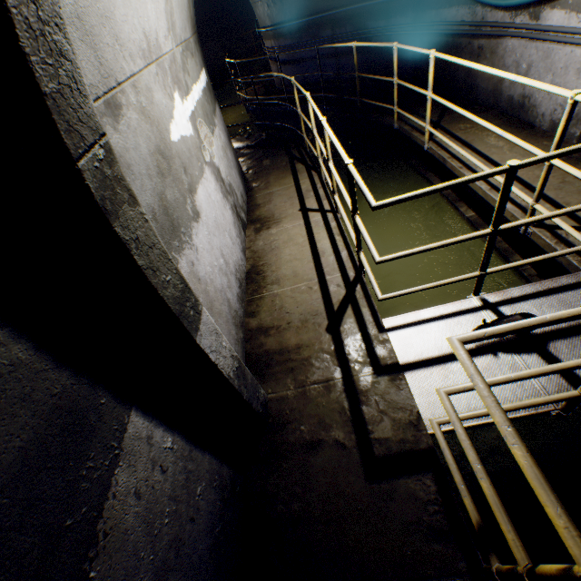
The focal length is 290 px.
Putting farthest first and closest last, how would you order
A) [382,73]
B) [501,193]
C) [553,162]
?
[382,73]
[553,162]
[501,193]

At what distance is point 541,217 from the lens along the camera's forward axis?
7.09 feet

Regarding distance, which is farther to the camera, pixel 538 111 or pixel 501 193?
pixel 538 111

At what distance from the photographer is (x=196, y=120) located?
3.22 m

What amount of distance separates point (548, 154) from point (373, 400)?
2.04 meters

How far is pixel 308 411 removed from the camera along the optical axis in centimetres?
238

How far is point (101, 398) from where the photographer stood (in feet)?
3.57

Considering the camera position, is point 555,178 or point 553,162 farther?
point 555,178

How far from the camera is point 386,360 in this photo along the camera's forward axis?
250 cm

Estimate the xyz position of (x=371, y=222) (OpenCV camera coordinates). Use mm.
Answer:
(1516, -1262, 5422)

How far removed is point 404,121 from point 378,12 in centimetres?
303

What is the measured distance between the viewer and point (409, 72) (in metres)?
6.64

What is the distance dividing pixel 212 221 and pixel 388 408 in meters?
2.36

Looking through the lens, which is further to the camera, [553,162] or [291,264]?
[291,264]

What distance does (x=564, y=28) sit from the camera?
348 cm

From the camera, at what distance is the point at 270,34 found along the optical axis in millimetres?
8867

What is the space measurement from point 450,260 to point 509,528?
3794 mm

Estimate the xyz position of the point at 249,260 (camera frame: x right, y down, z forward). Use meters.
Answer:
(-0.57, -0.42, 3.98)

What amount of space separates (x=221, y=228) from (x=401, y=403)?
2.47 m

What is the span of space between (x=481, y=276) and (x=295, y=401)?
1940mm

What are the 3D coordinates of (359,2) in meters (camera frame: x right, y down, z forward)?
(1.56, -6.57, 6.62)

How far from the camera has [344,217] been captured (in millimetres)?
3594

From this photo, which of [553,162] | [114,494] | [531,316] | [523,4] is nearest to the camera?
[114,494]
